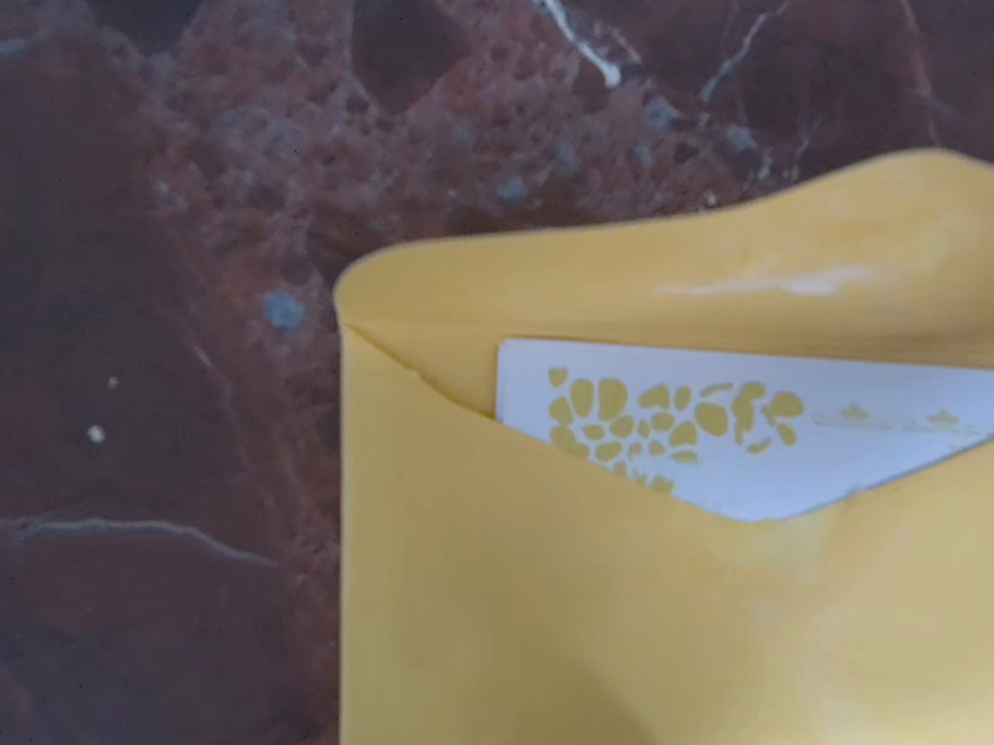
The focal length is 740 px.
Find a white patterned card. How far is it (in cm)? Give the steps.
Location: (759, 432)
Edge pixels: (497, 418), (953, 451)
Size in pixels = √((953 - 497)² + (451 - 418)²) = 457 px
Actual size ≈ 6.3 cm
Distance = focal length × actual size / size in pixels = 740 × 6.3 / 457 = 10.2 cm
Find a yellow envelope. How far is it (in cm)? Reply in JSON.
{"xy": [728, 705], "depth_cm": 10.1}
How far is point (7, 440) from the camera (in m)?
0.091
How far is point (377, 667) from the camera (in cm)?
9.5
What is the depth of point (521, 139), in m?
0.097
